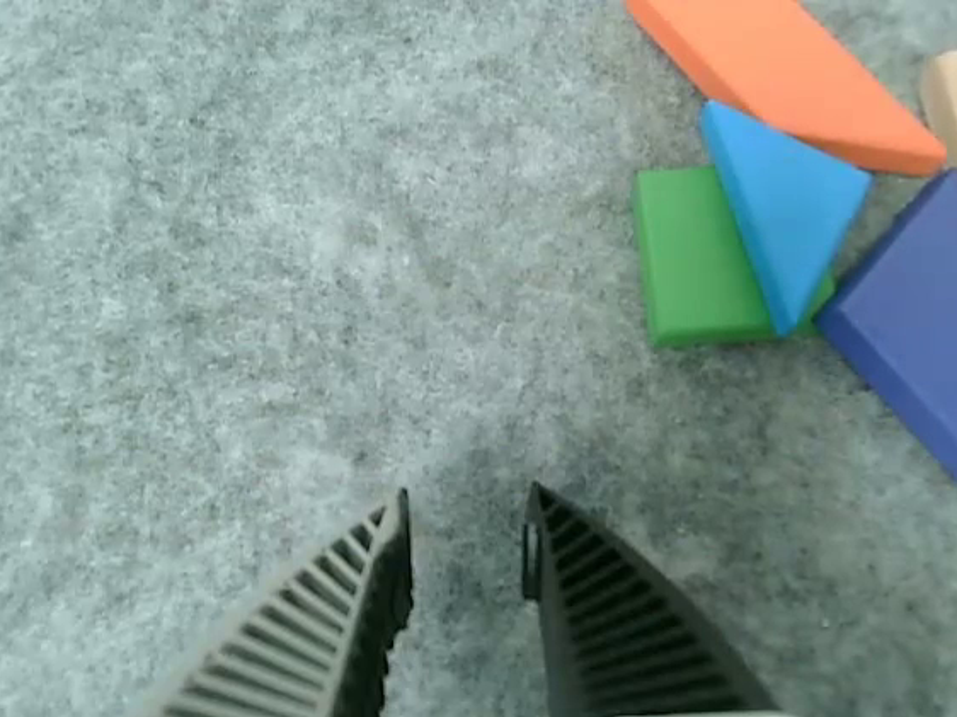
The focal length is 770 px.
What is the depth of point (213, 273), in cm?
15.9
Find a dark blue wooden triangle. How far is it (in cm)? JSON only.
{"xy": [923, 326], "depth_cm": 14.1}
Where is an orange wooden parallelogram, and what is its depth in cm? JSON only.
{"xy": [787, 77], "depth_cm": 14.7}
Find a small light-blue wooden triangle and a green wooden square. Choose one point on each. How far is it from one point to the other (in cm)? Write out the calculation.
Small light-blue wooden triangle: pixel (787, 205), depth ~ 13.7 cm
Green wooden square: pixel (693, 256), depth ~ 14.3 cm
Offset across the image ~ 1.7 cm
Depth offset = 14.3 - 13.7 = 0.6 cm
Distance = sqrt(offset across the image**2 + depth offset**2) = sqrt(1.7**2 + 0.6**2) = 1.8 cm
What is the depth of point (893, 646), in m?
0.135
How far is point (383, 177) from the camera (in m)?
0.162
